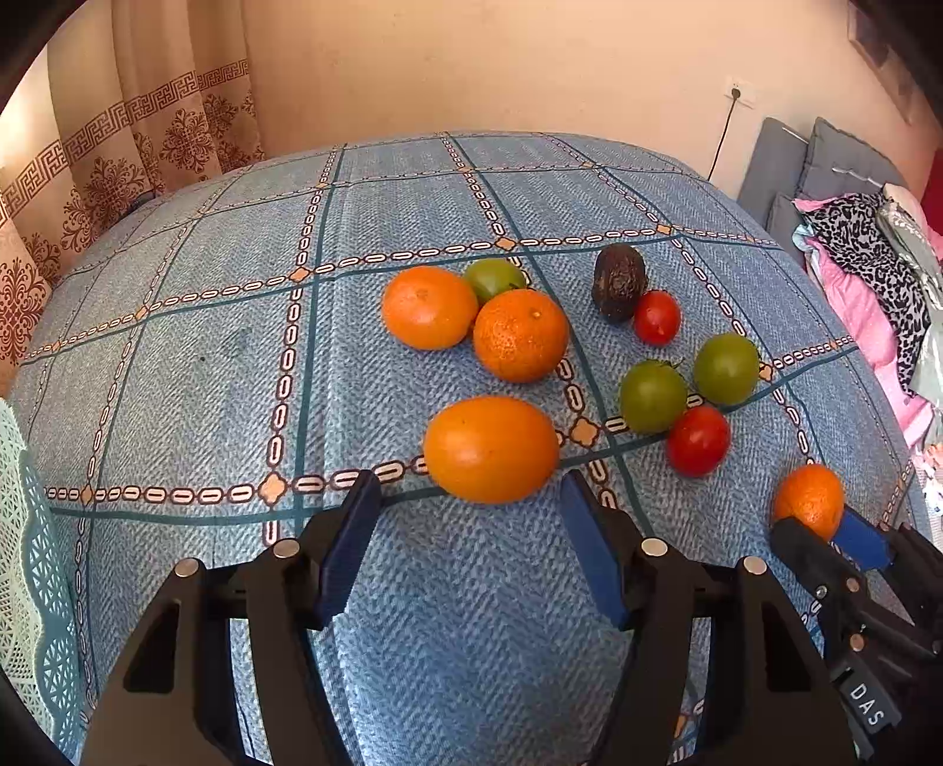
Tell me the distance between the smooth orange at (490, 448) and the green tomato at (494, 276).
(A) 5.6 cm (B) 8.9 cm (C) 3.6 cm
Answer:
B
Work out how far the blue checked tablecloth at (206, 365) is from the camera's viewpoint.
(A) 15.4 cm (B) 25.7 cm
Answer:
A
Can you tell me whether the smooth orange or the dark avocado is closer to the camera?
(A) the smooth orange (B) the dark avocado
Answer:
A
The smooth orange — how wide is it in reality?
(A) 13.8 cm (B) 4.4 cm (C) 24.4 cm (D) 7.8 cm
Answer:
B
